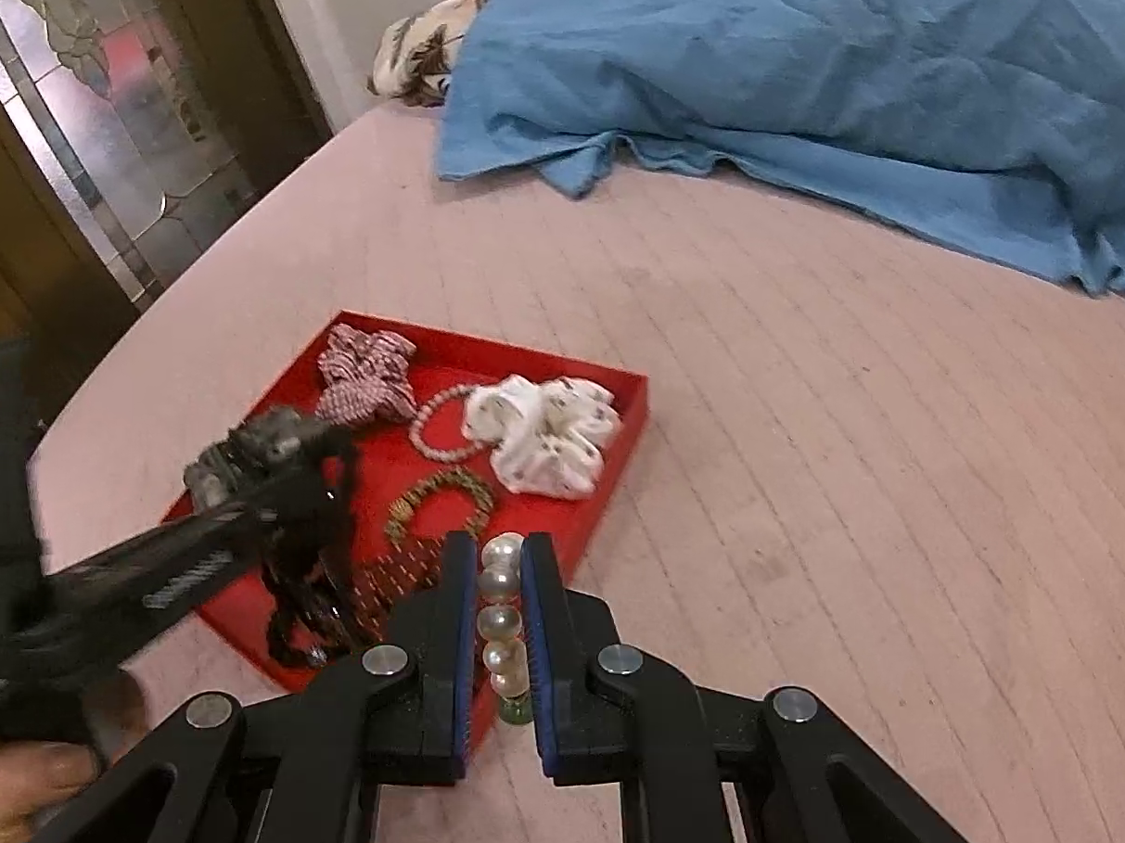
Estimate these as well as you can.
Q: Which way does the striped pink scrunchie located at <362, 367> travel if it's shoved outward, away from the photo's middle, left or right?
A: left
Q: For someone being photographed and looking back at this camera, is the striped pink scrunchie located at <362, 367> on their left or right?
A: right
